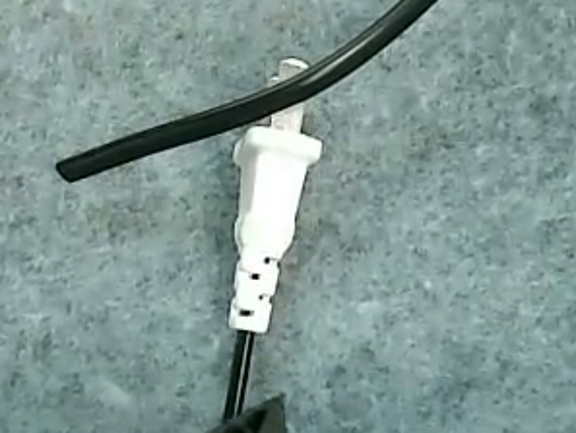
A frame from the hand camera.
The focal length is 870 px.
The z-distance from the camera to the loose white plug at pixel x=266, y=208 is 17 centimeters.
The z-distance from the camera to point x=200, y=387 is 18 centimeters.
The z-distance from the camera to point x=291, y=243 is 18 centimeters.
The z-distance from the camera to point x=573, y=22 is 18 centimeters.
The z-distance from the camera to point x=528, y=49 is 18 centimeters.
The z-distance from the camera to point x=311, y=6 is 20 centimeters.
